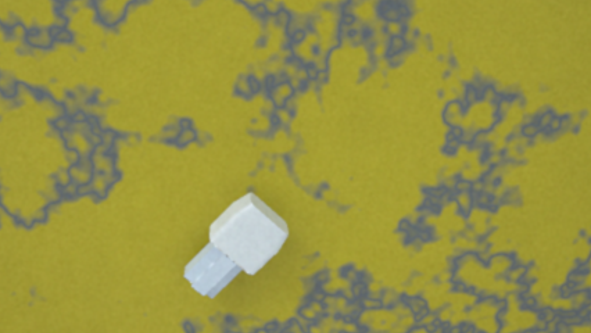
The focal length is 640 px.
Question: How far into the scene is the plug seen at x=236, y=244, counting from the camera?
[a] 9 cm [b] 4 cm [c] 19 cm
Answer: c

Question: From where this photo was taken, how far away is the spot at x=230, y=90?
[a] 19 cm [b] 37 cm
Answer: a

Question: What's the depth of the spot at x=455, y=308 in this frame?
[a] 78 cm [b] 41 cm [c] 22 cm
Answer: c

